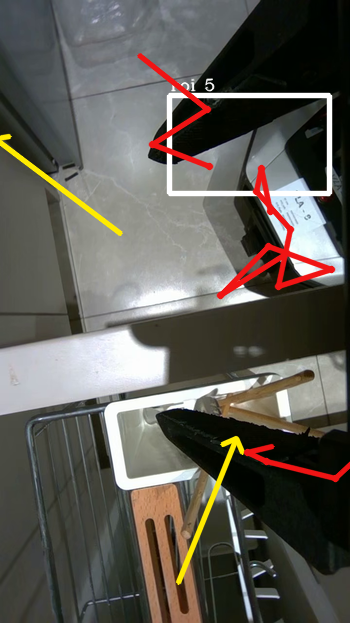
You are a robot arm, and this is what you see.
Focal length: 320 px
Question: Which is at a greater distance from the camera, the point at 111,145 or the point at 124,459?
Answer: point at 111,145

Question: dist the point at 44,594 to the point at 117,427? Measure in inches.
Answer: 12.3

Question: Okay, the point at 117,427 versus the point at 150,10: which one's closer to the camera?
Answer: point at 117,427

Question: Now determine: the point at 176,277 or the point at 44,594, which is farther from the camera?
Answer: point at 176,277

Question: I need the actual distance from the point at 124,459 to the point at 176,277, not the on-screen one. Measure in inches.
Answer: 24.7

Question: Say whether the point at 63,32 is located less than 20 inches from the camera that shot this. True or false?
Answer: false

